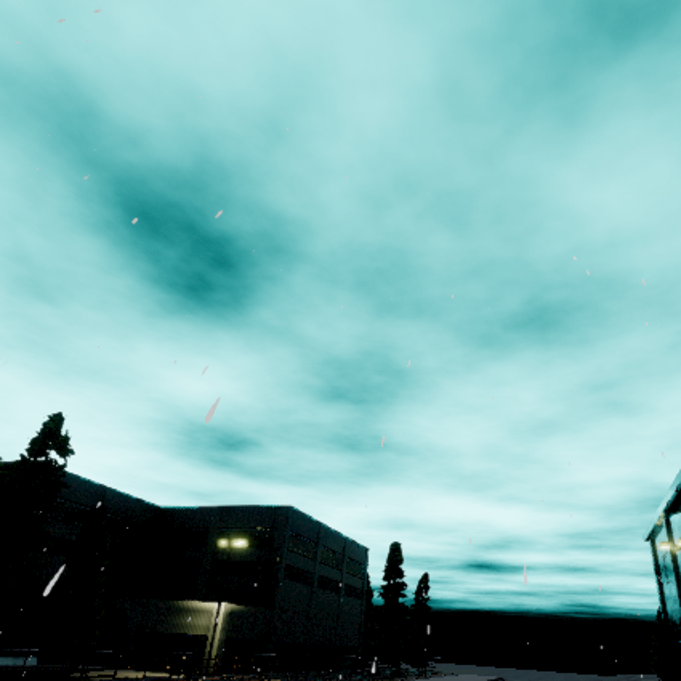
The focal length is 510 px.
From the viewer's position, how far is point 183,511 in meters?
56.9

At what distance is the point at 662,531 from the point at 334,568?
36538 millimetres

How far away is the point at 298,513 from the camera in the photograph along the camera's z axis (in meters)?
54.2

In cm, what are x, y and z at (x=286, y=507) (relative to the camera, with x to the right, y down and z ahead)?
(-539, 1753, 5215)

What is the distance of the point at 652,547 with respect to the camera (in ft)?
167

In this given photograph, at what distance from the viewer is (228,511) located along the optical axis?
54728mm

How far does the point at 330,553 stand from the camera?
60346mm

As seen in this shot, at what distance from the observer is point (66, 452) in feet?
108

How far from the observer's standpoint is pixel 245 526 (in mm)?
52994

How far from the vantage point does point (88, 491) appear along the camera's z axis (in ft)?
165

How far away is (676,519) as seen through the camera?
40860 millimetres

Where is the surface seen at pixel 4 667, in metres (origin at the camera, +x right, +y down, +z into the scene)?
(-11.13, 11.03, 17.25)

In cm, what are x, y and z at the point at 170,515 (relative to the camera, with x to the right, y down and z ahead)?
(-1859, 1986, 5736)
